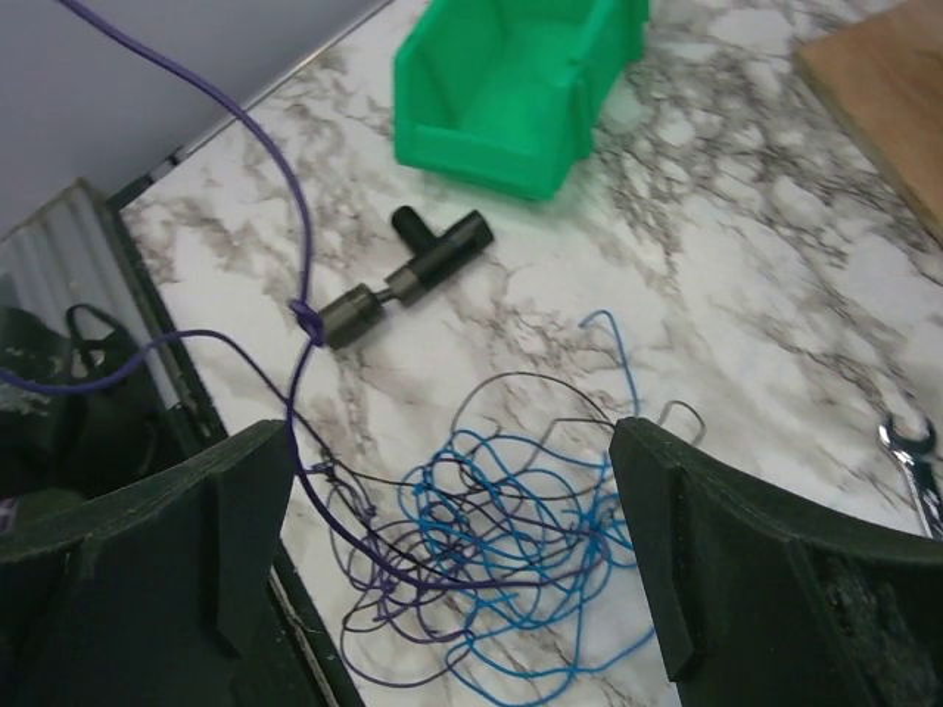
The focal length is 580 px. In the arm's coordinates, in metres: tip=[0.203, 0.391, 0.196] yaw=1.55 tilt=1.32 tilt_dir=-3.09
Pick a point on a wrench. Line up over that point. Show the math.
Wrench: at (911, 455)
Where the gripper would land: (551, 533)
Gap right in the picture ≈ 0.176 m
Gap up in the picture ≈ 0.027 m
Picture right, in the arm's axes = (cos(yaw), sin(yaw)) = (cos(1.55), sin(1.55)) = (0.021, 1.000)
Picture up, in the arm's axes = (-sin(yaw), cos(yaw)) = (-1.000, 0.021)
Move = gap right × picture right + gap up × picture up = 0.176 × (0.021, 1.000) + 0.027 × (-1.000, 0.021) = (-0.023, 0.177) m
New position = tip + move = (0.203, 0.391) + (-0.023, 0.177) = (0.180, 0.568) m
Length of the move = √((-0.023)² + 0.177²) = 0.178 m
Lined up already (within 0.02 m)? 0.178 ≥ 0.02, so no
